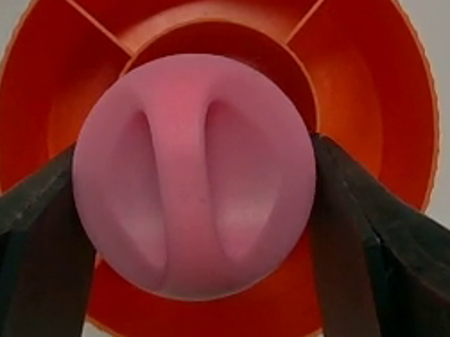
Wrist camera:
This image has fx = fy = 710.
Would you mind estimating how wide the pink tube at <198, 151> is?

4.2 cm

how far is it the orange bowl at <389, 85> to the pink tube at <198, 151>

15.3 cm

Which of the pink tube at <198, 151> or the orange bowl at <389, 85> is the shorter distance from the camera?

The pink tube

